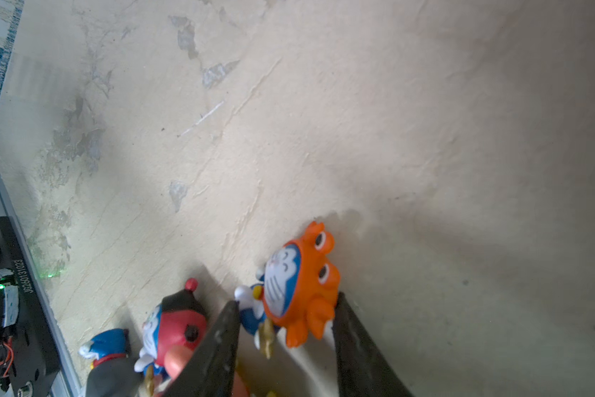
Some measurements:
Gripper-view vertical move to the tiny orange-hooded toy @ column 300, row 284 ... Up.
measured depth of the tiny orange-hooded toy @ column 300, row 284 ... 8.0 centimeters.
